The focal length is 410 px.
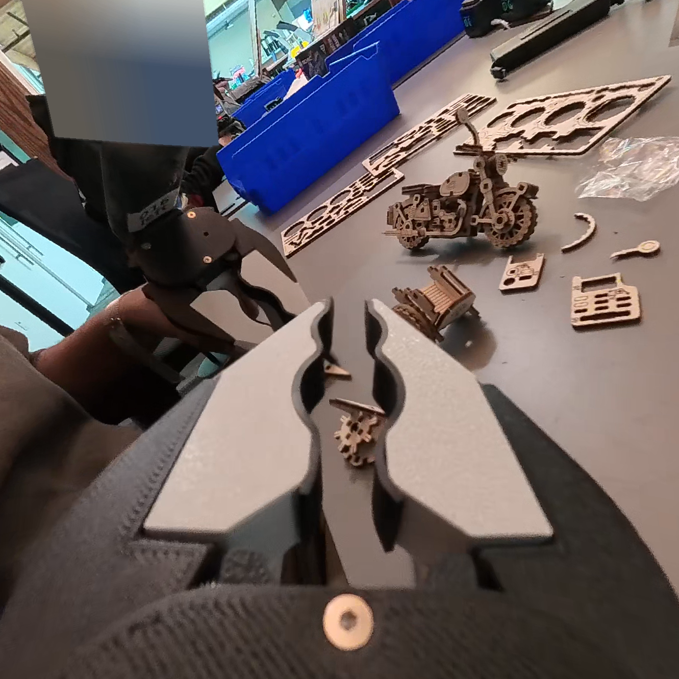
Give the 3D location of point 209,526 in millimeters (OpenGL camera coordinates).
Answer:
(-20, -29, -65)

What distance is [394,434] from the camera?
0.081 m

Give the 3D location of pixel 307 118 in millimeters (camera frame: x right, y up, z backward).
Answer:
(-47, 329, -608)

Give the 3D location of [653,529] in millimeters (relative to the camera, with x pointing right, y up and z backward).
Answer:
(103, -62, -132)

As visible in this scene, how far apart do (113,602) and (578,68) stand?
0.549 metres

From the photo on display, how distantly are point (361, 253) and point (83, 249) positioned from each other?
1.098 m

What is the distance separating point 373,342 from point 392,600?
8.1cm

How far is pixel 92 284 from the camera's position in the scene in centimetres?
450.7

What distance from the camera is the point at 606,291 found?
0.664 ft

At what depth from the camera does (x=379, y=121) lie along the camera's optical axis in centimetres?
65.7

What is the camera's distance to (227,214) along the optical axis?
0.844 meters

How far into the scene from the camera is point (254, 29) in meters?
2.064

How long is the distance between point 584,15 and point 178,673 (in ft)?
2.191

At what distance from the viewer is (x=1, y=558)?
0.186 meters

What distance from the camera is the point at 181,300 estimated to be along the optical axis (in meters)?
0.280

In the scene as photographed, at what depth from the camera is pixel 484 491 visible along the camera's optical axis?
2.73 inches
